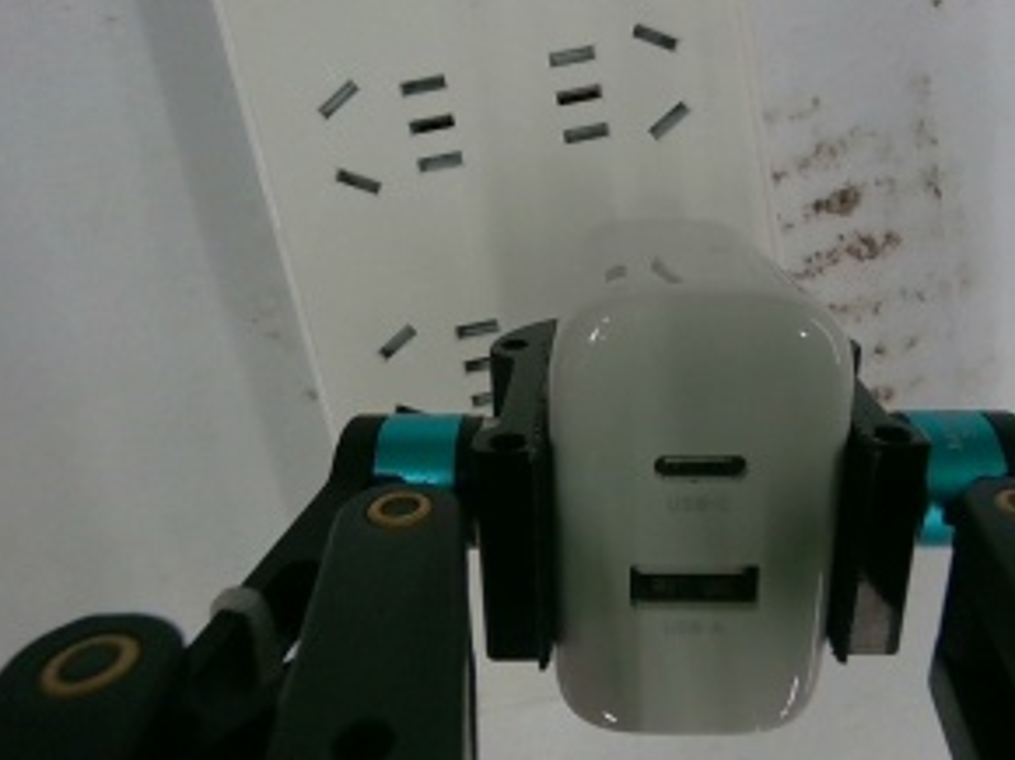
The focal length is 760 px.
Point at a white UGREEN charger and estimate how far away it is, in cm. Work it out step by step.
Pixel: (705, 376)
Endpoints: (558, 476), (838, 476)
Size in the image = 838 - 558 = 280 px
True size ~ 2.9 cm
Distance from the camera = focal length * true size / size in the image = 760 * 2.9 / 280 = 7.9 cm
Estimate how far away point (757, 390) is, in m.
0.077
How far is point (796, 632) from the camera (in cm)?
8.4
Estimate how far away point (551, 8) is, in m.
0.126
